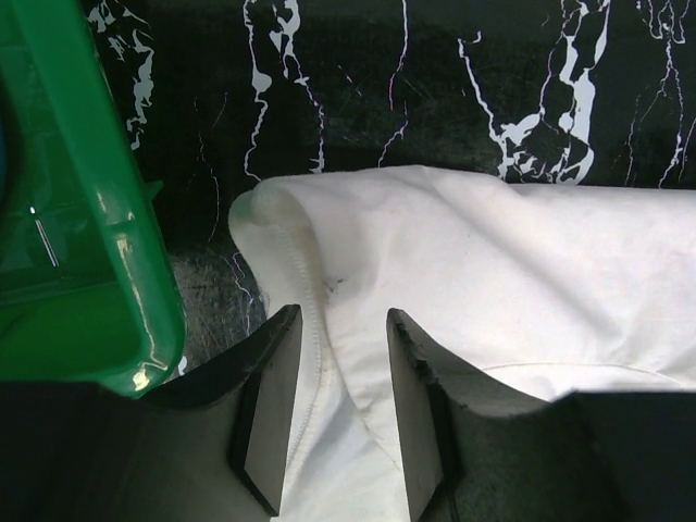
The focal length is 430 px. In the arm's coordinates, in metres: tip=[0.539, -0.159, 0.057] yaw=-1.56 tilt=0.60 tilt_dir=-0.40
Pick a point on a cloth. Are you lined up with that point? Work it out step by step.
Cloth: at (559, 287)
Where the gripper would land if lowered straight down: (336, 307)
Error right in the picture ≈ 0.118 m
Error up in the picture ≈ -0.010 m, ignoring height (the point only appears above the landing spot because of the viewpoint)
Picture right, in the arm's axes = (cos(yaw), sin(yaw)) = (cos(-1.56), sin(-1.56)) = (0.011, -1.000)
Picture up, in the arm's axes = (-sin(yaw), cos(yaw)) = (1.000, 0.011)
Move = error right * picture right + error up * picture up = 0.118 * (0.011, -1.000) + (-0.010) * (1.000, 0.011) = (-0.009, -0.118) m
New position = tip + move = (0.539, -0.159) + (-0.009, -0.118) = (0.530, -0.277) m
Length of the move = sqrt((-0.009)^2 + (-0.118)^2) = 0.118 m
Lined up (within 0.02 m)? 0.118 >= 0.02, so no
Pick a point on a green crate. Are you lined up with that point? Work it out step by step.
Green crate: at (92, 310)
Where the gripper would land if lowered straight down: (336, 307)
Error right in the picture ≈ -0.084 m
Error up in the picture ≈ 0.004 m
Picture right, in the arm's axes = (cos(yaw), sin(yaw)) = (cos(-1.56), sin(-1.56)) = (0.011, -1.000)
Picture up, in the arm's axes = (-sin(yaw), cos(yaw)) = (1.000, 0.011)
Move = error right * picture right + error up * picture up = -0.084 * (0.011, -1.000) + 0.004 * (1.000, 0.011) = (0.003, 0.084) m
New position = tip + move = (0.539, -0.159) + (0.003, 0.084) = (0.542, -0.075) m
Length of the move = sqrt(0.003^2 + 0.084^2) = 0.084 m
Lined up (within 0.02 m)? 0.084 >= 0.02, so no
